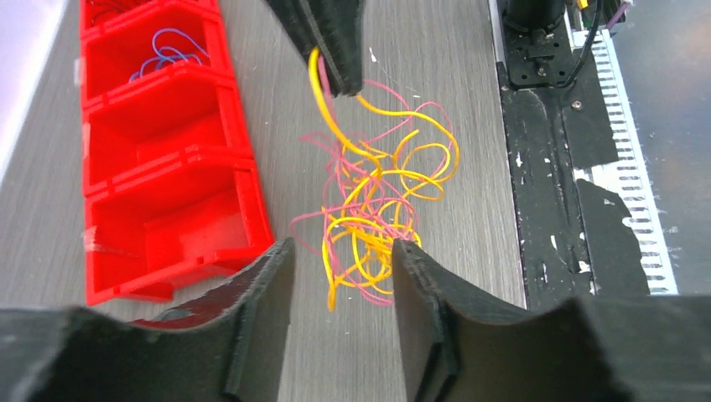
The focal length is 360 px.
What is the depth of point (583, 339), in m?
0.036
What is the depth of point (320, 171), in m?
0.436
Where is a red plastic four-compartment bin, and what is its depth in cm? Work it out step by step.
Location: (179, 230)
Opposite edges: (83, 152), (250, 148)
Apparent span = √((250 − 83)² + (152 − 148)²) = 167 px
True span ≈ 18.8 cm
Distance from the camera = focal length × true span / apparent span = 360 × 18.8 / 167 = 40.5 cm
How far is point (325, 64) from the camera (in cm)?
13.7
